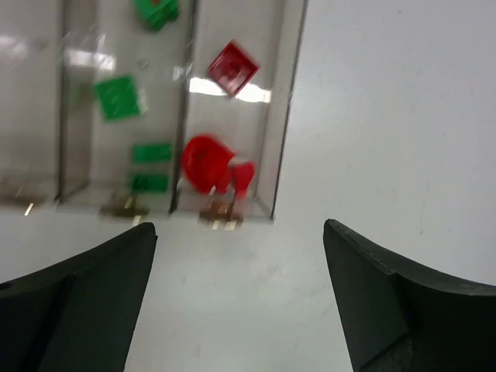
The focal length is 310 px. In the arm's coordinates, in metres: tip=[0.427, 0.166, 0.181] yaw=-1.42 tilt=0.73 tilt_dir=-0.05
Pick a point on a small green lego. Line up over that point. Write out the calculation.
Small green lego: at (118, 92)
Where the gripper would land: (218, 187)
Error right in the image ≈ -0.079 m
Error up in the image ≈ 0.081 m
Image right, in the arm's axes = (cos(yaw), sin(yaw)) = (cos(-1.42), sin(-1.42)) = (0.150, -0.989)
Image up, in the arm's axes = (-sin(yaw), cos(yaw)) = (0.989, 0.150)
Move = error right × image right + error up × image up = -0.079 × (0.150, -0.989) + 0.081 × (0.989, 0.150) = (0.068, 0.090) m
Target = tip + move = (0.427, 0.166) + (0.068, 0.090) = (0.495, 0.256) m
Distance to move = √(0.068² + 0.090²) = 0.113 m
Lined up before the move (within 0.02 m)? 0.113 ≥ 0.02, so no
